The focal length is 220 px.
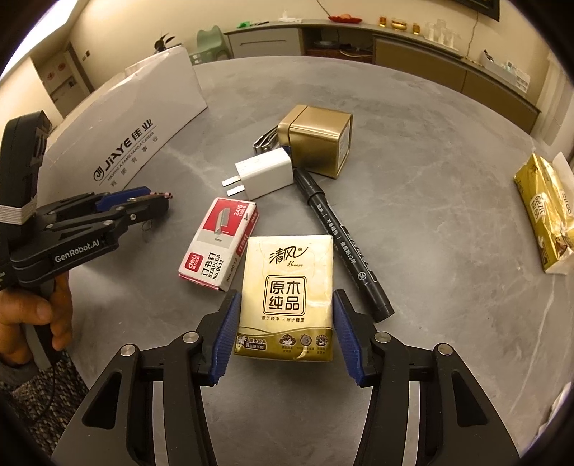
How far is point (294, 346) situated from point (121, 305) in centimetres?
15.8

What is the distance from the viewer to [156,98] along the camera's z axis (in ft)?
0.683

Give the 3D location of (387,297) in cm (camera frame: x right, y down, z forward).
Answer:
(6.8, 4.0, 13.0)

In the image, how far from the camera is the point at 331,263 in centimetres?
12.2

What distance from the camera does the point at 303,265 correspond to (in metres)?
0.121

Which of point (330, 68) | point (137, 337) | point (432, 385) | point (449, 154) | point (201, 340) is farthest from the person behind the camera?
point (330, 68)

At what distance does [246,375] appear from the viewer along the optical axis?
118 mm

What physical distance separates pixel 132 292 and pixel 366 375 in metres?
0.187

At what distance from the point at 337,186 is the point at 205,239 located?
0.373ft

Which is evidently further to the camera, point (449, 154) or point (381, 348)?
point (449, 154)

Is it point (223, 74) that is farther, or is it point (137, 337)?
point (223, 74)

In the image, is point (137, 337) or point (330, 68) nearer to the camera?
point (137, 337)

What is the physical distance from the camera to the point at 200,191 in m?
0.199

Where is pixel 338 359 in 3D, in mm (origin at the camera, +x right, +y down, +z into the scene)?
(33, 74, 117)

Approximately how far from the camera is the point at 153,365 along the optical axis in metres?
0.061

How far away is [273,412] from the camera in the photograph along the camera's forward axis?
10.4 cm

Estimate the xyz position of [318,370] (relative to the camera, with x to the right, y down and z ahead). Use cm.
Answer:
(2.1, 8.1, 11.5)

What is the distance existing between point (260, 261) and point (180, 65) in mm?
292

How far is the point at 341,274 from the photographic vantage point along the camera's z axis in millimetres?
143

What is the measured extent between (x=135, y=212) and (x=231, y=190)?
0.270ft

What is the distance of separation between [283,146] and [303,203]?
2.01 inches

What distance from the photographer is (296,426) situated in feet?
0.320

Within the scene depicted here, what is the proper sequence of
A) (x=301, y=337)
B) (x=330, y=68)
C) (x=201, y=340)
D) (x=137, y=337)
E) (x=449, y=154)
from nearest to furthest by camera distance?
1. (x=201, y=340)
2. (x=301, y=337)
3. (x=137, y=337)
4. (x=449, y=154)
5. (x=330, y=68)
